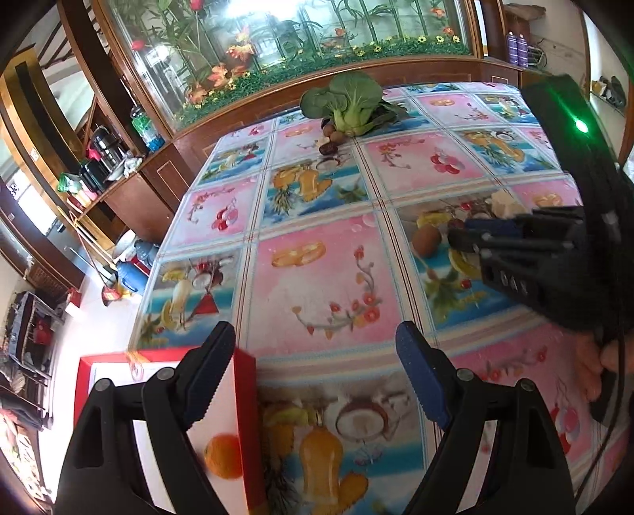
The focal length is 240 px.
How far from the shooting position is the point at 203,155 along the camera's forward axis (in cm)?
111.6

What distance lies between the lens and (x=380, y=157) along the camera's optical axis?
27.8cm

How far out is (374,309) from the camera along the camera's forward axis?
169 mm

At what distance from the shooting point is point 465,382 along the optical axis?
6.4 centimetres

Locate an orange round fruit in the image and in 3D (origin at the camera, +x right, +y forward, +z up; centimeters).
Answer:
(223, 455), at (-5.1, 9.7, -10.8)

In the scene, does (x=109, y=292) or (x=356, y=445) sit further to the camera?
(x=109, y=292)

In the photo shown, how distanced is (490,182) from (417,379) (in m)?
0.231

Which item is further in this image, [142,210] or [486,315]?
[142,210]

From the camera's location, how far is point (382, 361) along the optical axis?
0.475 feet

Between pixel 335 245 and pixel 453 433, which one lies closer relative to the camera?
pixel 453 433

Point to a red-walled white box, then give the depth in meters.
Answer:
(248, 415), 0.120 meters

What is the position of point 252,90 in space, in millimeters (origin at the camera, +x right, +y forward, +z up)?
(-294, 919, 804)

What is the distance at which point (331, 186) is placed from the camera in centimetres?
26.7

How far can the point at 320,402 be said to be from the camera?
0.139 m

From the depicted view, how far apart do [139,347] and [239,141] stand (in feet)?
1.409

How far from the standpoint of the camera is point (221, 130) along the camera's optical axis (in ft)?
3.336

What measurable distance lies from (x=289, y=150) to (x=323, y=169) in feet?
0.325

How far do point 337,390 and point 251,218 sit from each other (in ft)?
0.682

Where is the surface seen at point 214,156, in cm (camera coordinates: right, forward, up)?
(-20.4, 43.6, 21.5)
